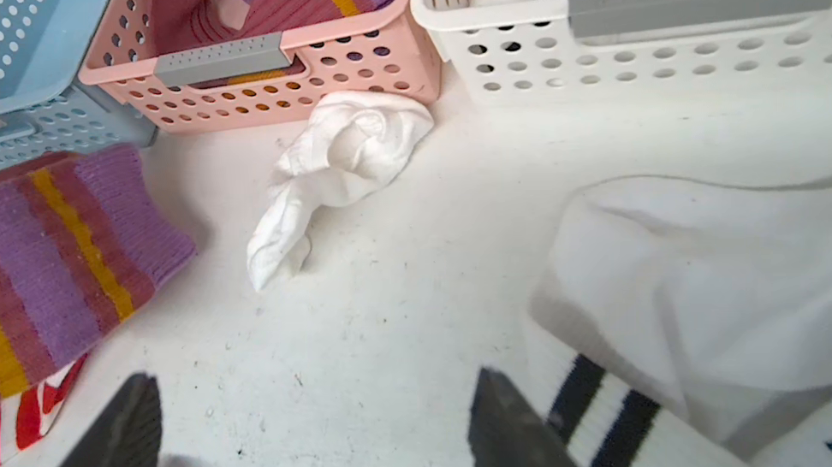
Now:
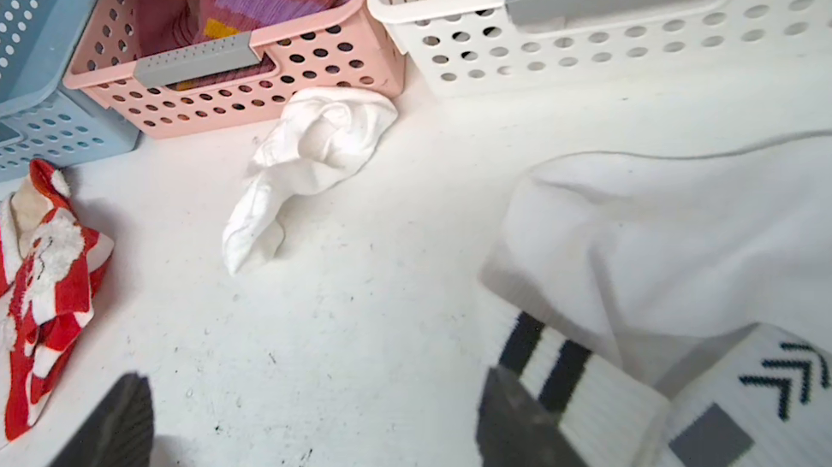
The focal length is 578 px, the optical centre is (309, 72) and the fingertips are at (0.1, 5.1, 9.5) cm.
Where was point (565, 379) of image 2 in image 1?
[629, 434]
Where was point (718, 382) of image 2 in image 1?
[802, 447]
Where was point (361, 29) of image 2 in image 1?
[401, 34]
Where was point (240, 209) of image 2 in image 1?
[267, 221]
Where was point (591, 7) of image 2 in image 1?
[660, 22]
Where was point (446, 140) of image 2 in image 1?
[486, 153]
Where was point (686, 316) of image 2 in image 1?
[761, 365]
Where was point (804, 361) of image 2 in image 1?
out of view
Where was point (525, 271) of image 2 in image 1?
[579, 305]
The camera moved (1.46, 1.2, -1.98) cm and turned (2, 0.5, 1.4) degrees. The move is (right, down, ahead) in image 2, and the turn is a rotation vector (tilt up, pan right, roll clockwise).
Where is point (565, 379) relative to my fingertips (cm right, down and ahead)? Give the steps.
Match in image 1: (629, 434)
Lens distortion: small
Corrected for the turn = (629, 434) rotated by (-2, -0.5, -1.4) degrees = (639, 453)
Parallax in x = 639 - 565 = 74 px
Pixels from centre = 639 - 309 = 330 px
Depth = (focal length · move right - pixels from centre · move ahead) / parallax = (578 · 1.46 - 330 · (-1.98)) / 74 = (843.88 - (-653.4)) / 74 = 1497.28 / 74 = 20.2 cm
Right of the camera ≈ 9.0 cm
Down from the camera ≈ 10.1 cm
From the fingertips = (right, down, depth) - fingertips = (9.0, 10.1, 20.2) - (0.1, 5.1, 9.5) = (8.9, 5.0, 10.7) cm
Would closing now pinch that exact spot? no
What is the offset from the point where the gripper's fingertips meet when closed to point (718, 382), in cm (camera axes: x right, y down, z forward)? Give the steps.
Match in image 1: (802, 447)
Lens distortion: small
Corrected for the turn = (802, 447) rotated by (-2, -0.5, -1.4) degrees = (814, 461)
Parallax in x = 814 - 718 = 96 px
Pixels from centre = 814 - 309 = 505 px
Depth = (focal length · move right - pixels from centre · move ahead) / parallax = (578 · 1.46 - 505 · (-1.98)) / 96 = (843.88 - (-999.9)) / 96 = 1843.78 / 96 = 19.2 cm
Right of the camera ≈ 13.6 cm
Down from the camera ≈ 9.7 cm
From the fingertips = (right, down, depth) - fingertips = (13.6, 9.7, 19.2) - (0.1, 5.1, 9.5) = (13.5, 4.6, 9.7) cm
Would closing now pinch that exact spot? no
